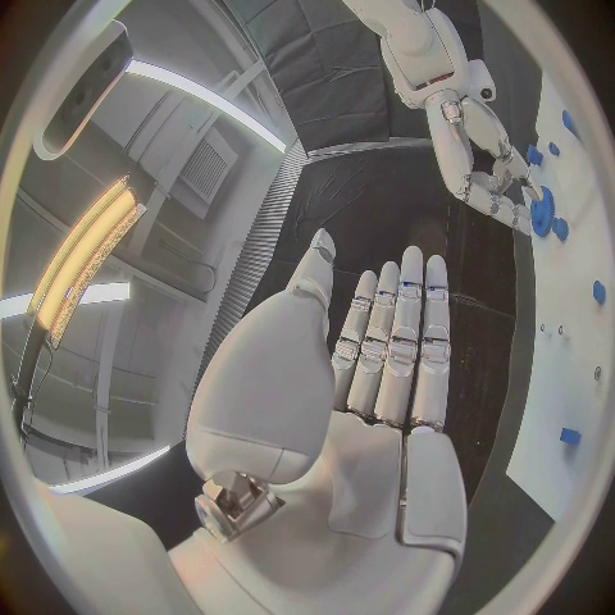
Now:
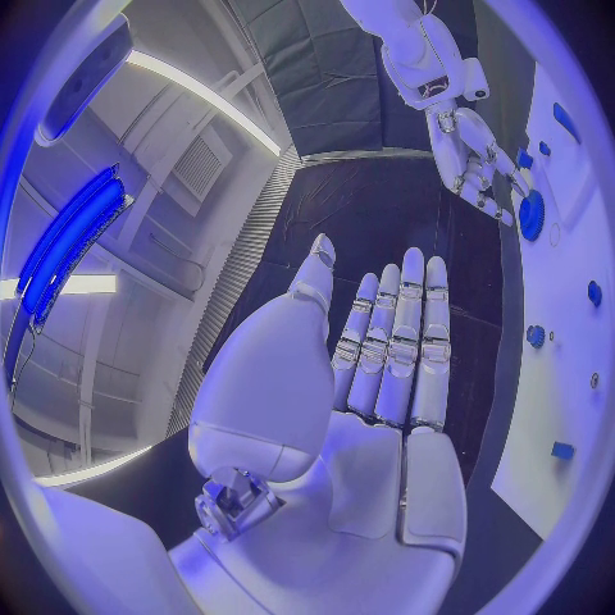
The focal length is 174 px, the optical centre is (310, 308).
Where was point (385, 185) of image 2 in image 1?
[393, 176]
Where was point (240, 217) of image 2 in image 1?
[249, 216]
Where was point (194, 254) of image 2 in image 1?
[204, 256]
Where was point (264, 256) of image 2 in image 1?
[275, 255]
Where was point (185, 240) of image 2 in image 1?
[195, 242]
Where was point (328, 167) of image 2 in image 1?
[335, 161]
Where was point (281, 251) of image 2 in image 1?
[292, 249]
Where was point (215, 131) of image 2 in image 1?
[219, 132]
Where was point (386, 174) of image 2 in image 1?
[394, 166]
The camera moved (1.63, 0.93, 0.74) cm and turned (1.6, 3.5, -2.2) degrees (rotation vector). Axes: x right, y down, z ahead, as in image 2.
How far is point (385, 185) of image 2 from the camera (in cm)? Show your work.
In image 1: (393, 176)
Lens distortion: too large to triangulate
Depth by eye ≈ 90.1 cm
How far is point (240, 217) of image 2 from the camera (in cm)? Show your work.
In image 1: (249, 216)
Lens distortion: too large to triangulate
Depth by eye ≈ 177.0 cm
